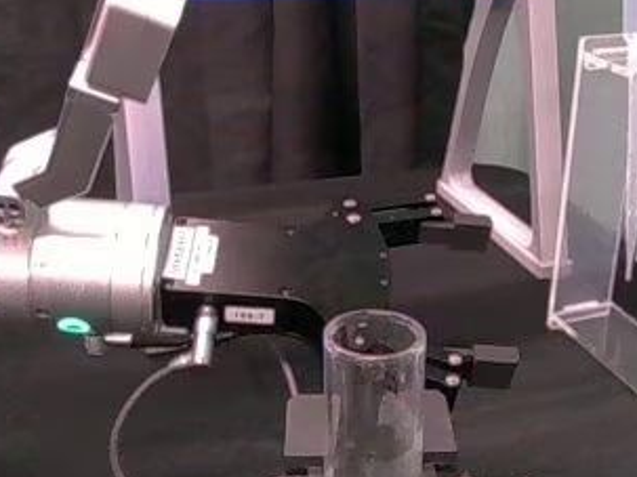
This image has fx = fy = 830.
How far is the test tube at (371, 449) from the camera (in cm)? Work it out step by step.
Actual size: about 1.6 cm
Opposite edges: (331, 449), (421, 449)
Size in the image = 421 - 331 = 90 px
Depth = focal length * actual size / size in the image = 830 * 1.6 / 90 = 14.8 cm
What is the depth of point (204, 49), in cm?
110.7
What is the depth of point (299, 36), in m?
1.015
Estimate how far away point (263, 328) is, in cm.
35.0
